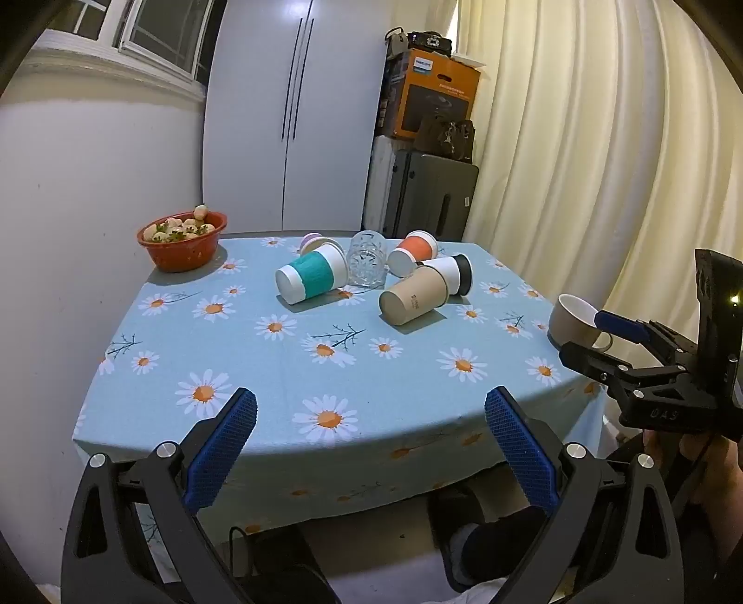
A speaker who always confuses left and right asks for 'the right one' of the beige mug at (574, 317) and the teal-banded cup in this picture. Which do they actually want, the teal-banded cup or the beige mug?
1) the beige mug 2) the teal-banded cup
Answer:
2
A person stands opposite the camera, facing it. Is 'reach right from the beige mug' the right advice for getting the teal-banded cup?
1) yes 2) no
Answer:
1
